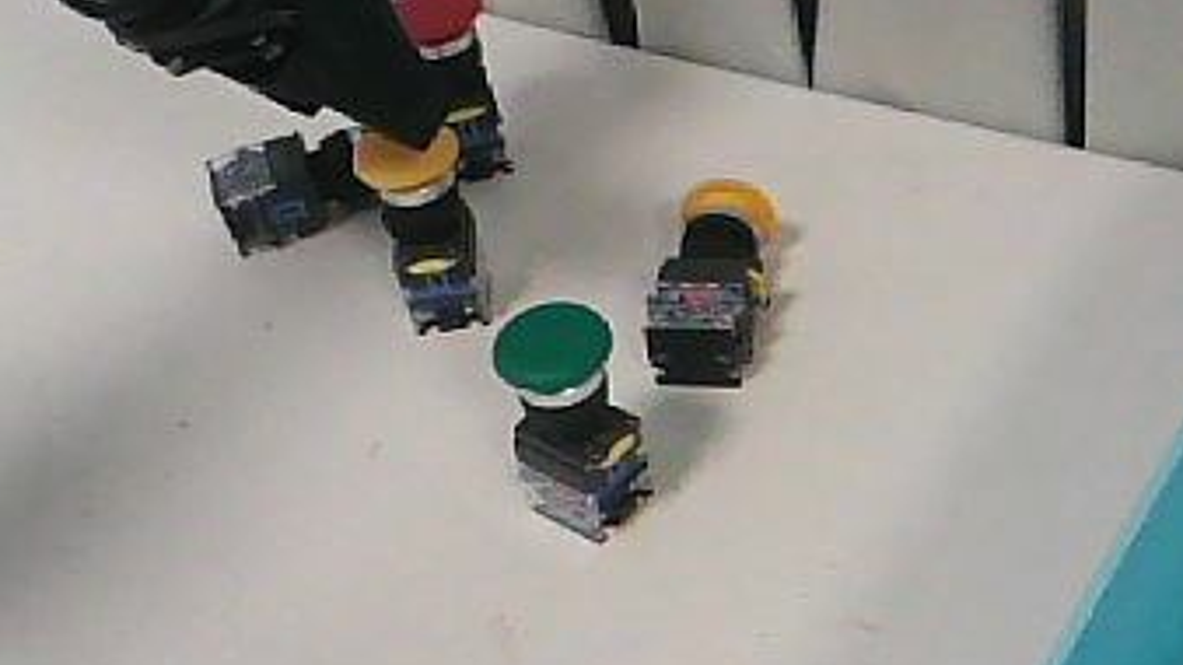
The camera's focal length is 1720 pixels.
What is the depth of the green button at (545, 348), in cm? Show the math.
True size: about 3.7 cm
Opposite edges: (495, 348), (610, 348)
Size in pixels = 610 - 495 = 115 px
Depth = focal length * true size / size in pixels = 1720 * 3.7 / 115 = 55.3 cm
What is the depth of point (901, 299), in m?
0.644
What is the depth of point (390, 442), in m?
0.627
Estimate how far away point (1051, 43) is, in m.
0.663
